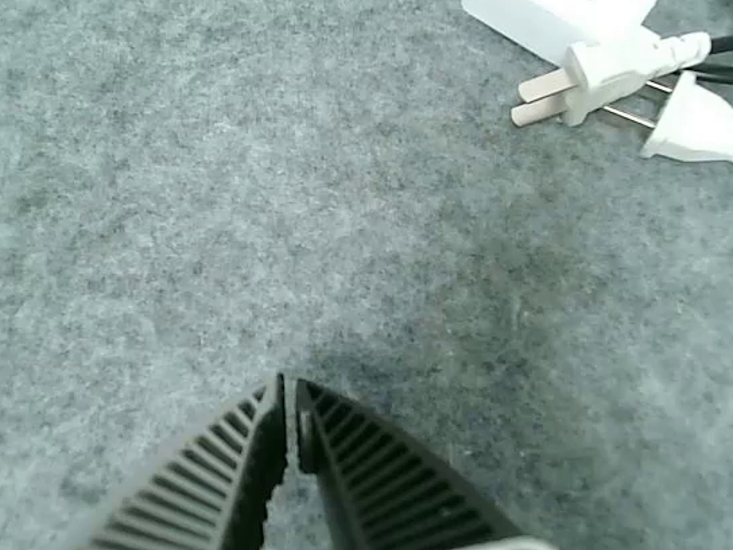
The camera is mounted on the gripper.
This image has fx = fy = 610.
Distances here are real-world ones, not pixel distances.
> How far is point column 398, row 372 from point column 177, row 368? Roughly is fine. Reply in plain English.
Point column 398, row 372 and point column 177, row 368 sit about 6 cm from each other.
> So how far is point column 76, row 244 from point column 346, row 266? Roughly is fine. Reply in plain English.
Going straight from point column 76, row 244 to point column 346, row 266 covers 7 cm.
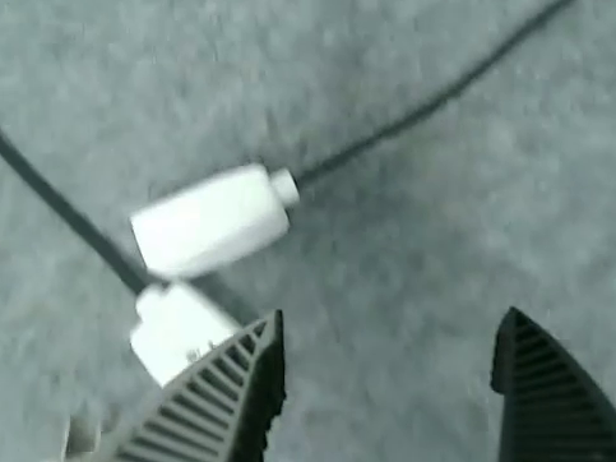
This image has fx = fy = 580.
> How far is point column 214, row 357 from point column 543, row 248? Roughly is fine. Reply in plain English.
Point column 214, row 357 and point column 543, row 248 sit about 12 cm from each other.
